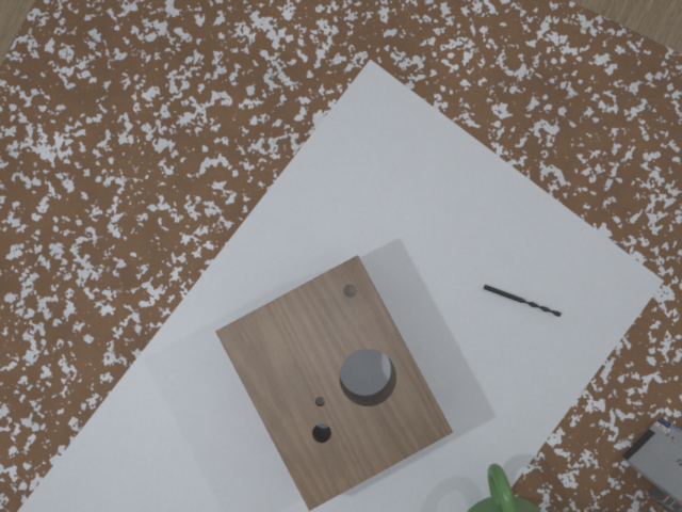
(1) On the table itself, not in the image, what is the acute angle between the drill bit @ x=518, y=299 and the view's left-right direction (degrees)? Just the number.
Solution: 20
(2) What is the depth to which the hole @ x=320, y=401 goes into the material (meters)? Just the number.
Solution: 0.009
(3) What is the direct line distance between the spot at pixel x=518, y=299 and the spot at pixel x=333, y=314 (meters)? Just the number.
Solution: 0.168
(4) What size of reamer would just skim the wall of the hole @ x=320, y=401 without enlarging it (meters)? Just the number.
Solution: 0.008
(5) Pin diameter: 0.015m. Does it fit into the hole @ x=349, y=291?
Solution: no
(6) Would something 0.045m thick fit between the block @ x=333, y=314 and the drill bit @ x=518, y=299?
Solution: yes
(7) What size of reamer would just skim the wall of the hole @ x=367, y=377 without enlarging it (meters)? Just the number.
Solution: 0.044
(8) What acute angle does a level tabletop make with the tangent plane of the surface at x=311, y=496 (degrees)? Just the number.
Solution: 0
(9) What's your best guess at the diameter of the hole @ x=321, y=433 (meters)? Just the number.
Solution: 0.015
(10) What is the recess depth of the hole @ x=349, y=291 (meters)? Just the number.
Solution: 0.009
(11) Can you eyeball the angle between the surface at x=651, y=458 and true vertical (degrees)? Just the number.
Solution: 26
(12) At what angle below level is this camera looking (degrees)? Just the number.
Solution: 87
